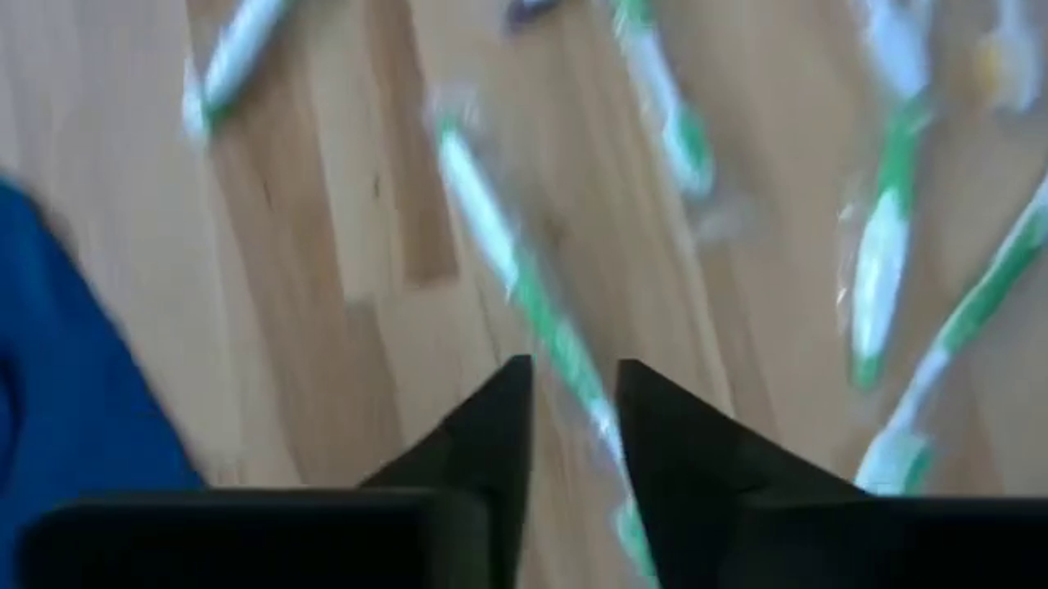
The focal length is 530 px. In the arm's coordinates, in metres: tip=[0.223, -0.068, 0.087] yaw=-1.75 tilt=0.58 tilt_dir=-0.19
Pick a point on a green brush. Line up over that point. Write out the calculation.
Green brush: at (521, 295)
Where the gripper would land: (555, 405)
Gap right in the image: about -0.013 m
Gap up in the image: about 0.041 m
Image right, in the arm's axes = (cos(yaw), sin(yaw)) = (cos(-1.75), sin(-1.75)) = (-0.178, -0.984)
Image up, in the arm's axes = (-sin(yaw), cos(yaw)) = (0.984, -0.178)
Move = gap right * image right + gap up * image up = -0.013 * (-0.178, -0.984) + 0.041 * (0.984, -0.178) = (0.043, 0.005) m
Goal = tip + move = (0.223, -0.068) + (0.043, 0.005) = (0.266, -0.063) m
Distance to move = sqrt(0.043^2 + 0.005^2) = 0.043 m
Lined up to begin with (within 0.02 m)? 0.043 >= 0.02, so no
